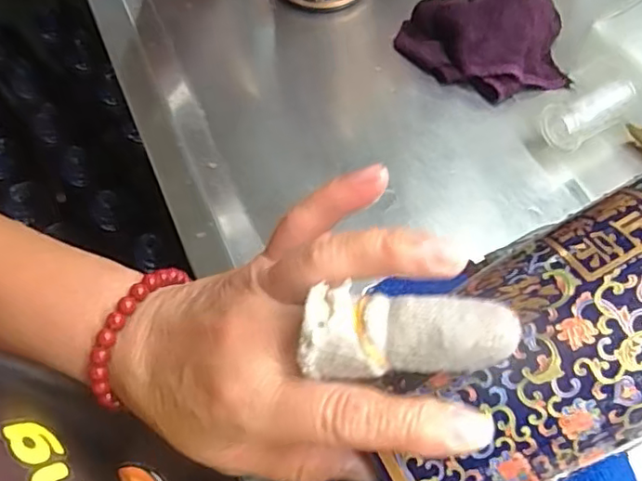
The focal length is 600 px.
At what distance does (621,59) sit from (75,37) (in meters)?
0.919

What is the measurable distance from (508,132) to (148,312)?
10.25 inches

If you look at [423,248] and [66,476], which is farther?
[66,476]

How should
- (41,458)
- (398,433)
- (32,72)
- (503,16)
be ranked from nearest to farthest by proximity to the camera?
(398,433), (41,458), (503,16), (32,72)

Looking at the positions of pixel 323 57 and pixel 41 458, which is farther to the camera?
pixel 323 57

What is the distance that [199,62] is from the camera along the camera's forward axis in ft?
1.837

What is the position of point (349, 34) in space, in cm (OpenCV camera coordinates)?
(2.2, -15.4, 46.2)

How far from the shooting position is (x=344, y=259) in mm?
197

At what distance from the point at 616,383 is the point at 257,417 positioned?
0.391ft

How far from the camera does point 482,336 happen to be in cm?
18.1

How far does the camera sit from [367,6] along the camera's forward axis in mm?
466

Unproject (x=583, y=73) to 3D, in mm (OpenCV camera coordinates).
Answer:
(178, -112, 412)

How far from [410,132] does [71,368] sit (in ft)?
0.849

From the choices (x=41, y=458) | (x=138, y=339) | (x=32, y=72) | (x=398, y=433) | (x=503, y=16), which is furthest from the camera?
(x=32, y=72)

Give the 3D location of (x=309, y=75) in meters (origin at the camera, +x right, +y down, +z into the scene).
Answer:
(-0.008, -0.129, 0.482)

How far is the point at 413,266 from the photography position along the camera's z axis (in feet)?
0.634

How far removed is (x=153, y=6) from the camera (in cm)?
49.7

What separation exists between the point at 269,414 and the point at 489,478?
0.079m

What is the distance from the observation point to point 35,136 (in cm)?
99.5

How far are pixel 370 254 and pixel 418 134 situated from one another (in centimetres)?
22.5

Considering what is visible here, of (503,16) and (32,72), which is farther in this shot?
(32,72)

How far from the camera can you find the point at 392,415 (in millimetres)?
189

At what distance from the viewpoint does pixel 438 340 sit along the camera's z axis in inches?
7.14
